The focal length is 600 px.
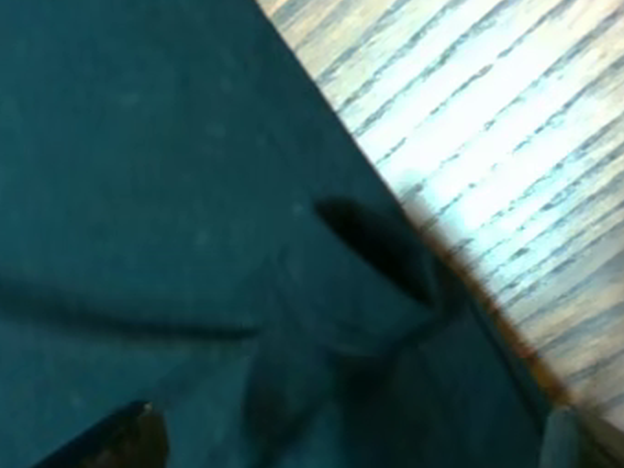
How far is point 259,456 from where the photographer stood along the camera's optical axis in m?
0.179

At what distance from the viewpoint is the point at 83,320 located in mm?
205

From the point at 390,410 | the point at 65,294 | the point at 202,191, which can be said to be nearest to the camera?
the point at 390,410

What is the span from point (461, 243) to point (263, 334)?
64 mm

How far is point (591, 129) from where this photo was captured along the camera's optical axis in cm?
14.0

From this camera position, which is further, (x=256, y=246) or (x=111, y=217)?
(x=111, y=217)

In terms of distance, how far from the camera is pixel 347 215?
6.53 inches

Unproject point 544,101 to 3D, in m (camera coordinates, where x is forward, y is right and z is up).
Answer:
(0.144, 0.058, 0.033)

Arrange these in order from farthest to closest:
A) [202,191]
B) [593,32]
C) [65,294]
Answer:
[65,294] → [202,191] → [593,32]

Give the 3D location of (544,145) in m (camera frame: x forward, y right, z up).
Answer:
(0.145, 0.058, 0.022)

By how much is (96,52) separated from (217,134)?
0.054m

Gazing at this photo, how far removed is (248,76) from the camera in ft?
0.579

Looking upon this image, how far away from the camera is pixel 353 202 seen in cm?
16.5

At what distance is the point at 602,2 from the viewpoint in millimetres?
138

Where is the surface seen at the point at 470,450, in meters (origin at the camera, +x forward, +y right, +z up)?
(0.155, 0.042, -0.057)

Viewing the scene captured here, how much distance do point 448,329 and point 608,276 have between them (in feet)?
0.137

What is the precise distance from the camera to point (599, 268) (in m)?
0.141

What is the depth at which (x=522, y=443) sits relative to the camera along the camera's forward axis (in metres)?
0.150

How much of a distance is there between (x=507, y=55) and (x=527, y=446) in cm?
10.0

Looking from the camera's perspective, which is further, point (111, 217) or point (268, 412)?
point (111, 217)

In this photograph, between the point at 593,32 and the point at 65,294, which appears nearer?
the point at 593,32

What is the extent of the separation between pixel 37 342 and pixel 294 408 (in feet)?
0.323

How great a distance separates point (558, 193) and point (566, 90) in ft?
0.084
